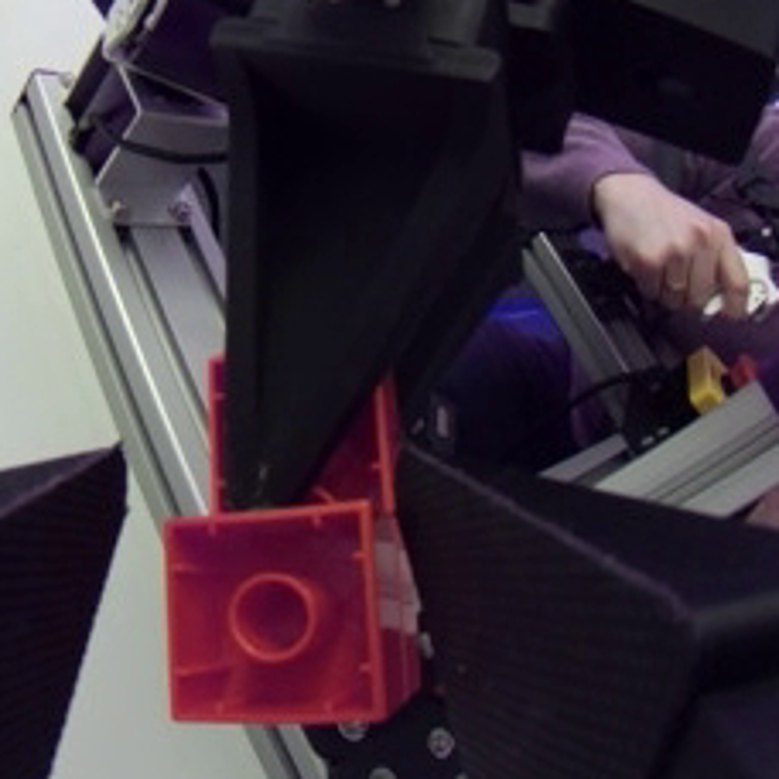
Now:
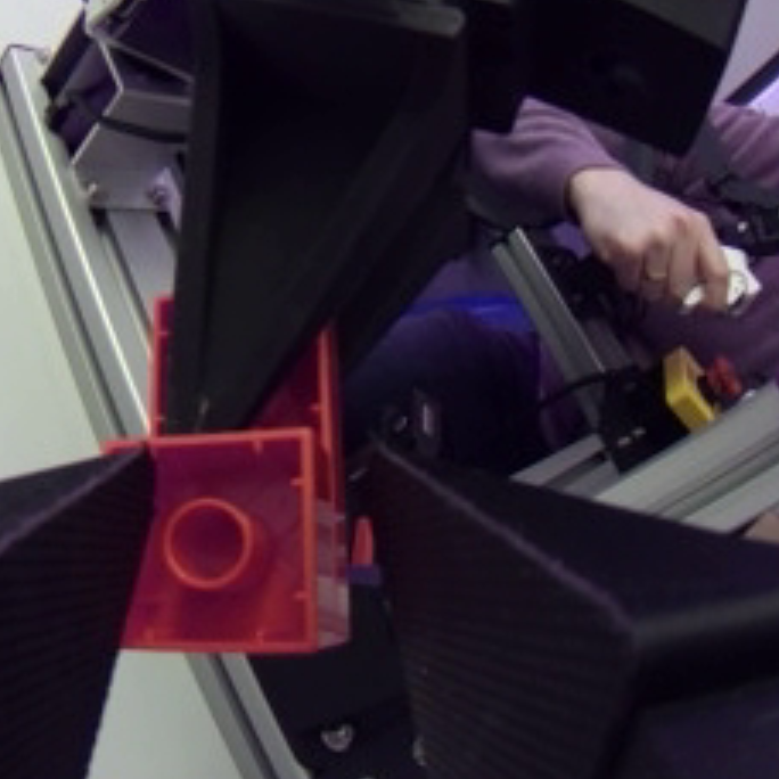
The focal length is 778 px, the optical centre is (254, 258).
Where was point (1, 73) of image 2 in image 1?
[27, 97]
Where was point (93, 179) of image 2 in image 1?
[117, 197]
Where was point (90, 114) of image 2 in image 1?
[110, 137]
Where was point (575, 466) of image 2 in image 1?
[602, 463]
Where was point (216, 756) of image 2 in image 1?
[239, 750]
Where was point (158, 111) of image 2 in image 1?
[179, 132]
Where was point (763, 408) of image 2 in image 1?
[748, 402]
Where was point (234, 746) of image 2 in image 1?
[256, 740]
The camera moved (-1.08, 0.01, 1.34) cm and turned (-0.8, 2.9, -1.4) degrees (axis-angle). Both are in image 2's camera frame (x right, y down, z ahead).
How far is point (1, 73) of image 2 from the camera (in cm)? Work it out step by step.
Same point in image 1: (27, 97)
Lens distortion: too large to triangulate
Estimated depth ≈ 41.5 cm
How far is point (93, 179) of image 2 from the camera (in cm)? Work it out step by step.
Same point in image 1: (117, 197)
Lens distortion: small
Without the rotation = (117, 197) rotated by (0.8, -2.9, 1.4) degrees = (77, 182)
Shift in x = 77 - 93 = -16 px
Pixels from centre = 77 - 254 = -177 px
Depth = (focal length * move right - pixels from centre * move ahead) / shift = (778 * (-1.08) - (-177) * 1.34) / (-16) = (-840.24 - (-237.18)) / (-16) = -603.06 / (-16) = 37.7 cm
